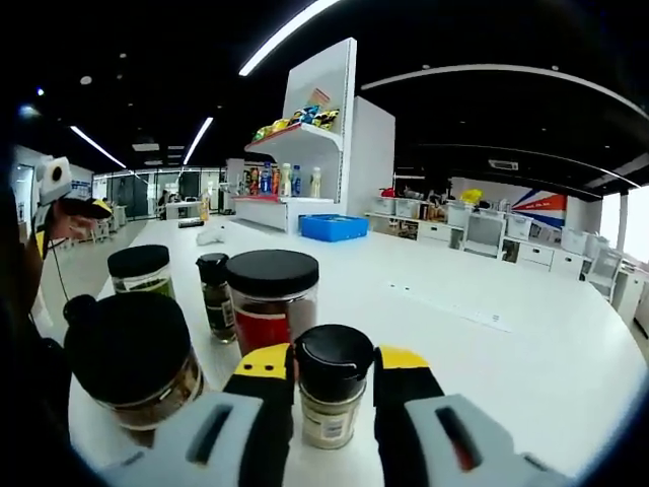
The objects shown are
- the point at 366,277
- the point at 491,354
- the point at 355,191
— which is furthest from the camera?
the point at 355,191

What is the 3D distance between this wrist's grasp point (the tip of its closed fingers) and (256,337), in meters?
0.09

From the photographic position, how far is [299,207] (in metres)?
1.00

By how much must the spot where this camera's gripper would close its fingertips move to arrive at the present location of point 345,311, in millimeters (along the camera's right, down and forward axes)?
(6, 56, 212)

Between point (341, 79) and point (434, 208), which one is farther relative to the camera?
point (434, 208)

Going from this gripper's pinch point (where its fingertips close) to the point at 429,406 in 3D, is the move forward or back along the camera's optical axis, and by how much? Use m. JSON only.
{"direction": "back", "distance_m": 0.076}

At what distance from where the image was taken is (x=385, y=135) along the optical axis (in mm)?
3212

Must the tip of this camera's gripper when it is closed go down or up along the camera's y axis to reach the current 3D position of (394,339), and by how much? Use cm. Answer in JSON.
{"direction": "down", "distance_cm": 7.6}

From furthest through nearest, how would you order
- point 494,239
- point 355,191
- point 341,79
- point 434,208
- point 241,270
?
1. point 355,191
2. point 434,208
3. point 494,239
4. point 341,79
5. point 241,270

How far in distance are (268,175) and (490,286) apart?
46.42 inches

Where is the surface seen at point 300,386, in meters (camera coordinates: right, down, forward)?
(-0.018, 0.075, 0.095)

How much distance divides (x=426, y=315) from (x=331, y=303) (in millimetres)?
167

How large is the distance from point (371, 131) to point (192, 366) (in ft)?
11.40

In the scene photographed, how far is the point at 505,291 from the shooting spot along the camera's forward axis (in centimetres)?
40.7

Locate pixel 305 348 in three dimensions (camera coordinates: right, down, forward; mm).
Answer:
(-14, 49, 91)

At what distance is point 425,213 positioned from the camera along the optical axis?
8.008 feet

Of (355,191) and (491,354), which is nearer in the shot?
(491,354)

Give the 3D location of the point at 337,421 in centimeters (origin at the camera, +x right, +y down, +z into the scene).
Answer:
(0.1, 10.5, 9.4)

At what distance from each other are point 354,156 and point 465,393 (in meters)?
3.01

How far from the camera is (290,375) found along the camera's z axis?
0.08 metres

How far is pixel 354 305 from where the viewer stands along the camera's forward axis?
0.36 metres

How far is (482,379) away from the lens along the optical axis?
0.17m

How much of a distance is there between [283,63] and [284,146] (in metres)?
2.07

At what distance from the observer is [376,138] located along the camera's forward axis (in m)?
3.06

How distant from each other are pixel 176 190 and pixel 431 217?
6.84m

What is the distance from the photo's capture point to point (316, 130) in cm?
97.1

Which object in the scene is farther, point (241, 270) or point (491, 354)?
point (491, 354)
